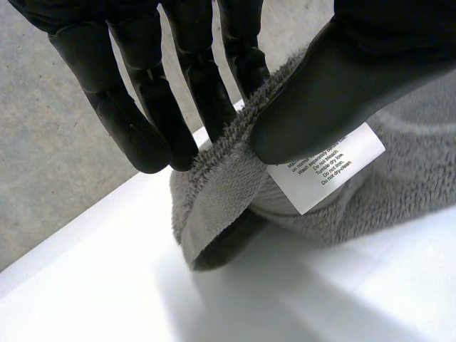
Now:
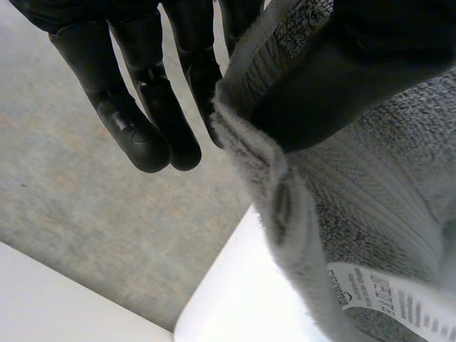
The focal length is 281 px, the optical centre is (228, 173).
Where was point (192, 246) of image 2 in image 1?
[52, 190]
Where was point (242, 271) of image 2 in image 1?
[96, 232]
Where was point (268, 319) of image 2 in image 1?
[87, 293]
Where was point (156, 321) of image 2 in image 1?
out of view
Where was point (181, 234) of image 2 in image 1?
[42, 170]
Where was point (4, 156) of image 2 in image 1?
out of view
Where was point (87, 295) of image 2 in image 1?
out of view
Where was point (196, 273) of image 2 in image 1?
[46, 224]
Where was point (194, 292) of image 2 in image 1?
[35, 247]
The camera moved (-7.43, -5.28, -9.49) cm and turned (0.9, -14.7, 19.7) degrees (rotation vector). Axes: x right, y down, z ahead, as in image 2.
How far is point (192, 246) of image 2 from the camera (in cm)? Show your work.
Same point in image 1: (52, 190)
Lens distortion: small
With the camera's turn undone = (52, 190) rotated by (-0.9, 14.7, -19.7) degrees = (153, 233)
Disparity in x = 153 - 192 = -39 px
Pixels from centre = 153 - 228 = -75 px
Depth = (focal length * move right - pixels from centre * move ahead) / disparity = (281 * (-7.43) - (-75) * (-9.49)) / (-39) = (-2087.83 - 711.75) / (-39) = -2799.58 / (-39) = 71.8 cm
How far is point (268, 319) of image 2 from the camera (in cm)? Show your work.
Same point in image 1: (87, 293)
Lens distortion: small
With the camera's turn undone = (87, 293) rotated by (-0.9, 14.7, -19.7) degrees = (211, 316)
Disparity in x = 211 - 268 = -57 px
Pixels from centre = 211 - 228 = -17 px
Depth = (focal length * move right - pixels from centre * move ahead) / disparity = (281 * (-7.43) - (-17) * (-9.49)) / (-57) = (-2087.83 - 161.33) / (-57) = -2249.16 / (-57) = 39.5 cm
